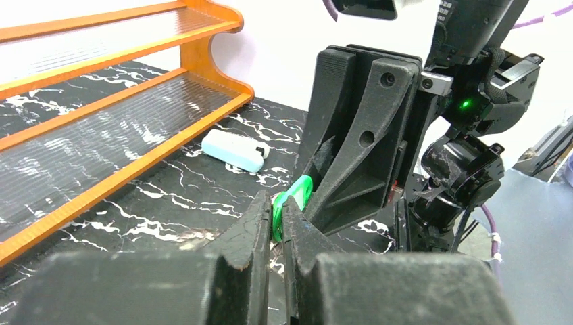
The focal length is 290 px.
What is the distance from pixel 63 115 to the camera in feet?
1.56

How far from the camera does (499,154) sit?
339 mm

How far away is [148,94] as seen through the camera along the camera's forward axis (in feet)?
1.89

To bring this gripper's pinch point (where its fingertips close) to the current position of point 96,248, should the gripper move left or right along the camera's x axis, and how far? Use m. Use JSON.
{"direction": "left", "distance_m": 0.207}

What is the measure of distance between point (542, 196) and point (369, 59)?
61.1 cm

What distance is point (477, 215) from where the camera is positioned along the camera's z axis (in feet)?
1.57

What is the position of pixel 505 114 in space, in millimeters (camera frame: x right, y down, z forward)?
(192, -44, 246)

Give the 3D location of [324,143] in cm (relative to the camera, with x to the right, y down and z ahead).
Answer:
(2.6, -1.3, 17.8)

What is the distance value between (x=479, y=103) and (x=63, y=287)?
0.29m

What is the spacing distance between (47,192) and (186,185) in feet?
0.56

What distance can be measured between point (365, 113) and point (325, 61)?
0.04m

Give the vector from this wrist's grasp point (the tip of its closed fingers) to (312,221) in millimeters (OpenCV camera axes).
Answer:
(20, 13, 12)

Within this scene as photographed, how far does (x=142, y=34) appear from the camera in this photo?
0.44 meters

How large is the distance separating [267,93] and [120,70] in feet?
1.09

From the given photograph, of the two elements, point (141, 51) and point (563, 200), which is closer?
point (141, 51)

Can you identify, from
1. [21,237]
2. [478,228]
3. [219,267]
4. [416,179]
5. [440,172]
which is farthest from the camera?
[416,179]

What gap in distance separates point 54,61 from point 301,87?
46.4 centimetres

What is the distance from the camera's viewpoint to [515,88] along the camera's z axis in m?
0.24

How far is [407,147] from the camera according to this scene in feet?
0.61

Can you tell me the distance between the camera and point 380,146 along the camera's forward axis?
0.18 meters

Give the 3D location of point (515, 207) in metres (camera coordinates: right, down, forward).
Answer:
(0.421, 0.075, 0.517)

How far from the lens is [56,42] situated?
36.6cm

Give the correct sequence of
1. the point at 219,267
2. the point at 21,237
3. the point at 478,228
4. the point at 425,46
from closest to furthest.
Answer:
1. the point at 219,267
2. the point at 425,46
3. the point at 21,237
4. the point at 478,228

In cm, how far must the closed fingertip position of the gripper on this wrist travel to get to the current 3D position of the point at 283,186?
30.9

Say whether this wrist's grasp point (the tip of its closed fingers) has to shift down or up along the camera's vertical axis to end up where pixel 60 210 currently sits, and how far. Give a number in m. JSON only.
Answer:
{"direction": "down", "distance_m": 0.034}

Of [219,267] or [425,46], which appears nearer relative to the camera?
[219,267]

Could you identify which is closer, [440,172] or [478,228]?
[440,172]
